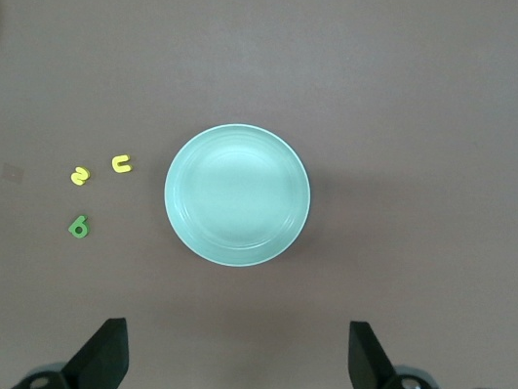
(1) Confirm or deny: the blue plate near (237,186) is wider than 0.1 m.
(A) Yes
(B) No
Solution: A
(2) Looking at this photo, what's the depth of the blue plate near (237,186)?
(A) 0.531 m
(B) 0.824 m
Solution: A
